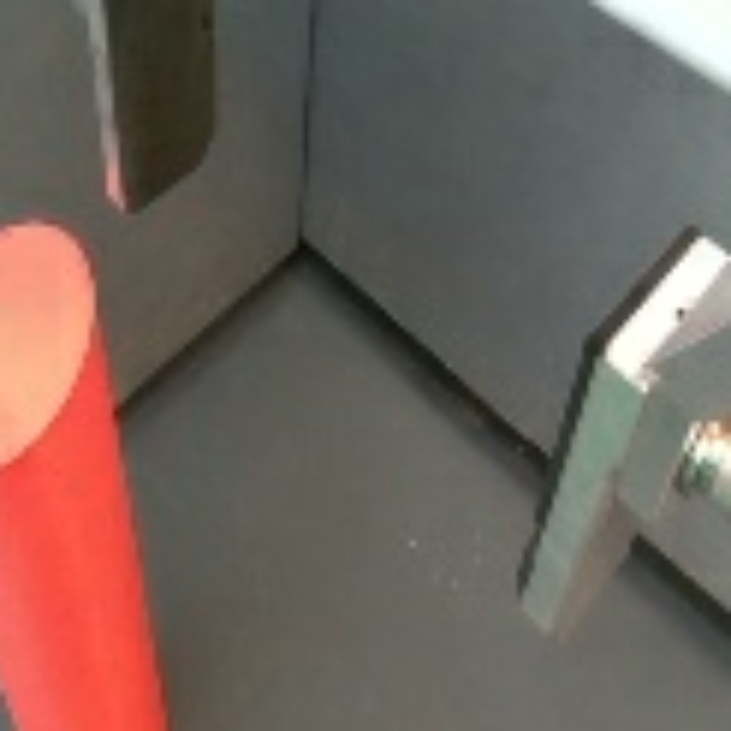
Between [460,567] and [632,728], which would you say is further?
[460,567]

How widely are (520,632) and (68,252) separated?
200 mm

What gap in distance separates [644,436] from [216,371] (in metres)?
0.288

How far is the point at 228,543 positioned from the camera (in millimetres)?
343

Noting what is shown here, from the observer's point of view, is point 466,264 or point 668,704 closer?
point 668,704

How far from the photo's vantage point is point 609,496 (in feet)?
0.413

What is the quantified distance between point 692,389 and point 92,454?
0.405 ft

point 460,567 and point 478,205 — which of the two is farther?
point 478,205

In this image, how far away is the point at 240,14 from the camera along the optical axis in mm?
405

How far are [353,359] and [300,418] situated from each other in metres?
0.034

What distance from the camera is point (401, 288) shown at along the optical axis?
398 mm

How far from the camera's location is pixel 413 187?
1.314 ft

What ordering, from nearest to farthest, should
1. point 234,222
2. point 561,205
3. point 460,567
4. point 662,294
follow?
point 662,294 < point 460,567 < point 561,205 < point 234,222

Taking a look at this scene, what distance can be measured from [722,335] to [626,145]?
271 millimetres

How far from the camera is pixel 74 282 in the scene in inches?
7.54

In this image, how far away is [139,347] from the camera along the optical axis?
0.370m

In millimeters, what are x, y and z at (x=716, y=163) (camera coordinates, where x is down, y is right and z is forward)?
(-52, 122, 348)

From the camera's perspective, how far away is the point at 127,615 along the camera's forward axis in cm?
22.4

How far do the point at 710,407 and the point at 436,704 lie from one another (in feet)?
0.723

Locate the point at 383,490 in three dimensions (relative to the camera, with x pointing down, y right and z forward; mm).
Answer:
(37, 7, 361)

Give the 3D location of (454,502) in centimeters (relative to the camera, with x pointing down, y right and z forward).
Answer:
(4.0, 3.4, 36.0)

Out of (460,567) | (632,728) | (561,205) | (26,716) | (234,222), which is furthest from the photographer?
(234,222)

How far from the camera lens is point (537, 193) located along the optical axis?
37.7 centimetres
